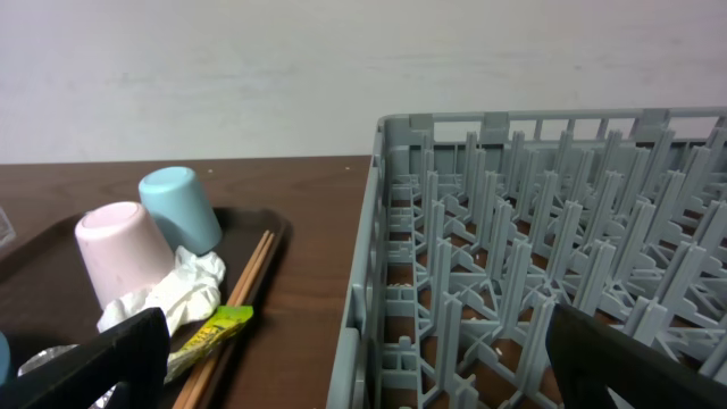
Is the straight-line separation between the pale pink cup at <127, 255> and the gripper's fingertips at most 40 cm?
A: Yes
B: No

A

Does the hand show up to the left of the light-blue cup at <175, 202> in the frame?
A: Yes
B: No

B

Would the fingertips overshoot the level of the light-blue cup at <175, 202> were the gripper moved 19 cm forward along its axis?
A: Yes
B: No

B

